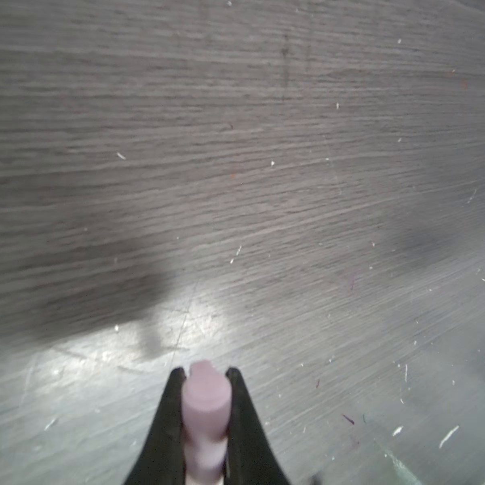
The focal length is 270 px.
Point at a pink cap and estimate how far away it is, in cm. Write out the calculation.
Position in the image: (207, 391)
Opposite edges: (183, 422), (228, 422)
Apparent size = 228 - 183 = 45 px
Actual size ≈ 1.1 cm
Depth = focal length × actual size / apparent size = 270 × 1.1 / 45 = 6.6 cm
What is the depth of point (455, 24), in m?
0.154
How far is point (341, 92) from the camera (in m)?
0.131
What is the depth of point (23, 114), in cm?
8.2
